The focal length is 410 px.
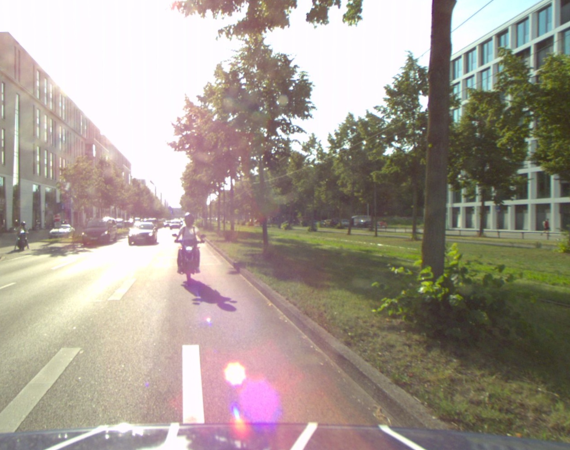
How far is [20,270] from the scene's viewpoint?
12.8 metres

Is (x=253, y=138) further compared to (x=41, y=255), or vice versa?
(x=41, y=255)

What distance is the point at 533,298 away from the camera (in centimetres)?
938

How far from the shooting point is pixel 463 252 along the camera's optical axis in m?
20.7

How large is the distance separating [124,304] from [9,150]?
48.2m

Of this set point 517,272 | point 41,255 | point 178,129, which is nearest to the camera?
point 517,272

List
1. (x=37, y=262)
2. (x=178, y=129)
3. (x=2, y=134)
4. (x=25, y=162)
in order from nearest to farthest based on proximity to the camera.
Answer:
(x=37, y=262) → (x=178, y=129) → (x=2, y=134) → (x=25, y=162)

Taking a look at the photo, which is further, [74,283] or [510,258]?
[510,258]

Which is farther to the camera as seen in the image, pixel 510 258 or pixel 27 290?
pixel 510 258

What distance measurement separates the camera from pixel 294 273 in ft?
37.2

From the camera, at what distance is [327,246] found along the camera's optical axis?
23.9 m

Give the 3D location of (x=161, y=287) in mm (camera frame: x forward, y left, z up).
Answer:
(9776, 3115, -1559)

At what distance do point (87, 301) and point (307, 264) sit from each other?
754 cm

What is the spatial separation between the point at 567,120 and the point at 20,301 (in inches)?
770

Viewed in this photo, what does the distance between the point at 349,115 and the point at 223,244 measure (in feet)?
63.9

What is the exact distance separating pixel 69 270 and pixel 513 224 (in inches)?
2085

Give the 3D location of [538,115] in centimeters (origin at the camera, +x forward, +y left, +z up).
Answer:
(1864, -908, 418)

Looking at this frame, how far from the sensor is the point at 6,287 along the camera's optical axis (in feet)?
30.5

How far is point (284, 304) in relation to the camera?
24.4ft

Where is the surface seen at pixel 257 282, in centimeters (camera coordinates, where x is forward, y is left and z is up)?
(950, 73, -132)

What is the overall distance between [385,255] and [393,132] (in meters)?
10.4

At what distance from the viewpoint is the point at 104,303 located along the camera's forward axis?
7606 millimetres

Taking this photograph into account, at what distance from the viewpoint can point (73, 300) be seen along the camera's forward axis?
7.89m
